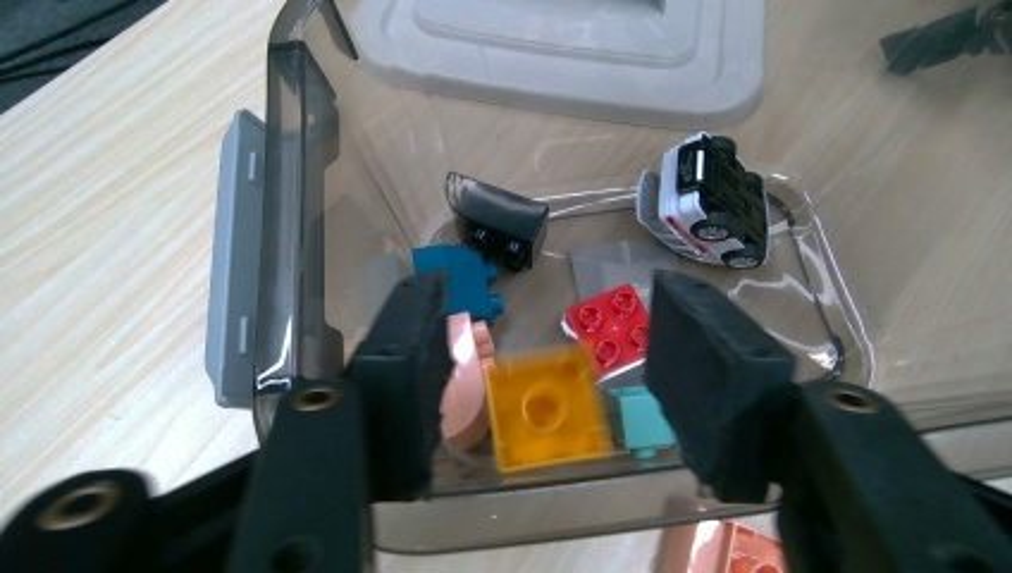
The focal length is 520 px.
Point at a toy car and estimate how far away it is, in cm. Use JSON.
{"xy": [707, 201], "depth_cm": 20.3}
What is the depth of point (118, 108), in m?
0.303
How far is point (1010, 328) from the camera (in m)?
0.237
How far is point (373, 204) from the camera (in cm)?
18.5
